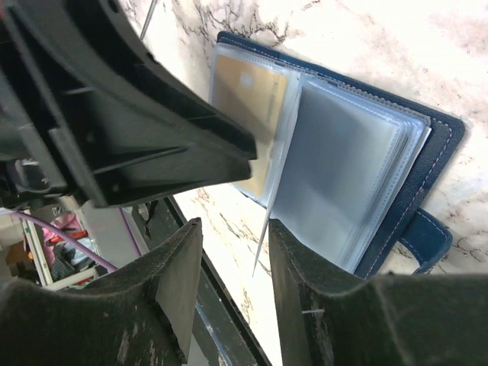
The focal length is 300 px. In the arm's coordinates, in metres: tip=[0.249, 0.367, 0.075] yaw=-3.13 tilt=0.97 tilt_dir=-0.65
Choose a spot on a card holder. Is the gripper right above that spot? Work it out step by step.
Card holder: at (400, 221)
Where the gripper would land: (299, 198)
Error right in the image ≈ 0.057 m
Error up in the image ≈ 0.004 m
Image right, in the arm's axes = (cos(yaw), sin(yaw)) = (cos(-3.13), sin(-3.13)) = (-1.000, -0.012)
Image up, in the arm's axes = (-sin(yaw), cos(yaw)) = (0.012, -1.000)
Move = error right × image right + error up × image up = 0.057 × (-1.000, -0.012) + 0.004 × (0.012, -1.000) = (-0.057, -0.005) m
New position = tip + move = (0.249, 0.367) + (-0.057, -0.005) = (0.192, 0.362) m
Distance to move = √((-0.057)² + (-0.005)²) = 0.057 m
Lined up (within 0.02 m)? 0.057 ≥ 0.02, so no
